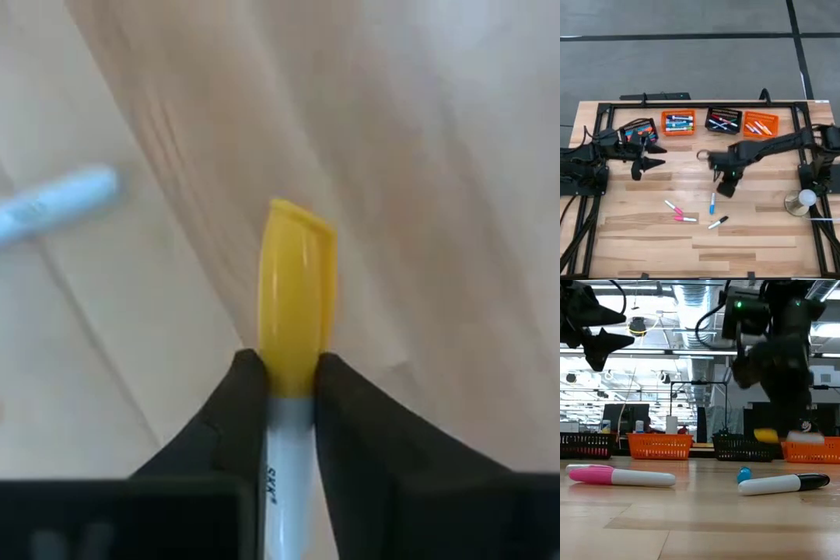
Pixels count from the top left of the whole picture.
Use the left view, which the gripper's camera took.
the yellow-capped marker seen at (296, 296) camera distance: 10 centimetres
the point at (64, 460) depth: 17 centimetres
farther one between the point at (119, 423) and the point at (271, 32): the point at (119, 423)
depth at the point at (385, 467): 6 centimetres
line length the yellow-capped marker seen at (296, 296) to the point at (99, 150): 8 centimetres
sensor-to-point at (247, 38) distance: 13 centimetres
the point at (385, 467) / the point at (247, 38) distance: 11 centimetres
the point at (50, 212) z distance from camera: 14 centimetres
